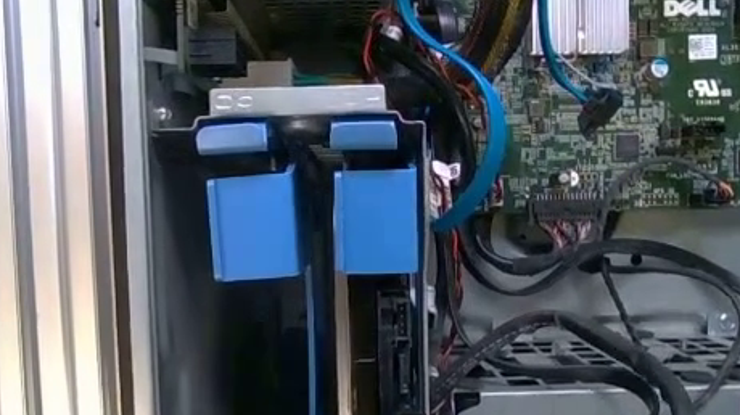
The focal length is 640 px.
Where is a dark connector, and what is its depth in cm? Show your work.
Pixel: (604, 103)
Edges: (582, 132), (613, 89)
Apparent size = sqrt((613 - 582)^2 + (132 - 89)^2) = 53 px
Physical size: about 2.3 cm
Distance from the camera = focal length * physical size / apparent size = 640 * 2.3 / 53 = 27.8 cm
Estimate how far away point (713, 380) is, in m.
0.22
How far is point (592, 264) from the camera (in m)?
0.30
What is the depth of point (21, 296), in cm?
32.0
